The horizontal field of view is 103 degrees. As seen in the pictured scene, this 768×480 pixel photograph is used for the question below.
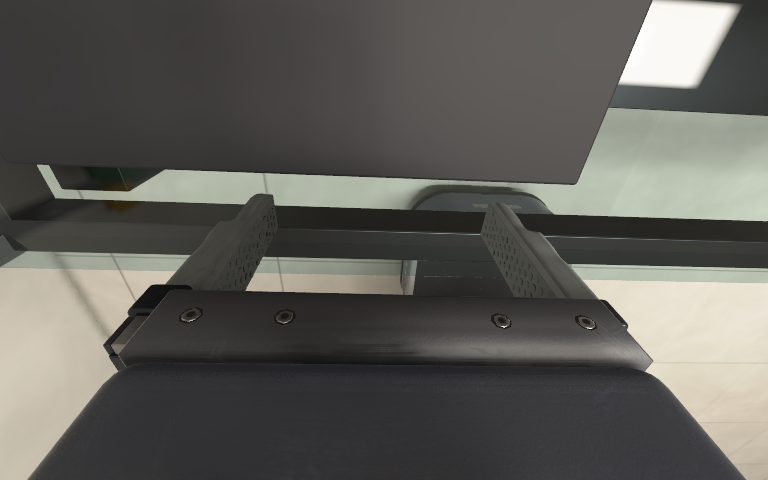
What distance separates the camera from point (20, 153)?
15.2 centimetres

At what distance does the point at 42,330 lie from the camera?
1083mm

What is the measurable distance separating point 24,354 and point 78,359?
0.216 meters

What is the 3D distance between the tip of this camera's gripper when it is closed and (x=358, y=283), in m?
1.097

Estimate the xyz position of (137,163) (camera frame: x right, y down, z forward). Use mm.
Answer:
(-126, -39, 157)

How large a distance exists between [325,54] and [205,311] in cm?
11.7

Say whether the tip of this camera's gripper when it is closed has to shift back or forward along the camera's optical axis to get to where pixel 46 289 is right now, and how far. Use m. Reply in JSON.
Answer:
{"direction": "forward", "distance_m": 0.929}

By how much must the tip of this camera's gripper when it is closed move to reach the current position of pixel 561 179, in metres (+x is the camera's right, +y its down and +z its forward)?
(0.099, -0.020, 0.006)

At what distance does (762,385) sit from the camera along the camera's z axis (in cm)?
173.8

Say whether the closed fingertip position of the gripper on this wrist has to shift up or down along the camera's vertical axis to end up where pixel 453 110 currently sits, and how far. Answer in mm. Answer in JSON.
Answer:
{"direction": "up", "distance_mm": 49}

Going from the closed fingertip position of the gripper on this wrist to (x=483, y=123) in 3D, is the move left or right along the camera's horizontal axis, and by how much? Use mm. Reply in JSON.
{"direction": "right", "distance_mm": 50}

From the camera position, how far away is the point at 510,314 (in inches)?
2.94

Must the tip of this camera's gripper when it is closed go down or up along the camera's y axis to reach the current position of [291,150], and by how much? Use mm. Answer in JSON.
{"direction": "up", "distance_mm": 32}

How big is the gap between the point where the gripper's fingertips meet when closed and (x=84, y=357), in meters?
1.702

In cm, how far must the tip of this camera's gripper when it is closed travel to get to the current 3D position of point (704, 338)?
211.2

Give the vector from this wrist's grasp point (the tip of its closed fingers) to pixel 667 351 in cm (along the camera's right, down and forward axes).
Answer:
(142.5, 57.3, 137.9)

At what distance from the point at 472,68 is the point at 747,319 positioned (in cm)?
214.7

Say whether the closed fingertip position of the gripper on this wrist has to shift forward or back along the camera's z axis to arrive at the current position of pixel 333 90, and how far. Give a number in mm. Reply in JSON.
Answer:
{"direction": "back", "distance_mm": 22}

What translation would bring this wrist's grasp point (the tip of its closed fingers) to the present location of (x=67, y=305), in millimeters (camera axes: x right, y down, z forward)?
(-1206, 263, 1008)

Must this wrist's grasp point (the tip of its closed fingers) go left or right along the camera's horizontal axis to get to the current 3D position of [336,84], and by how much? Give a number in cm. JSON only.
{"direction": "left", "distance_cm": 2.1}
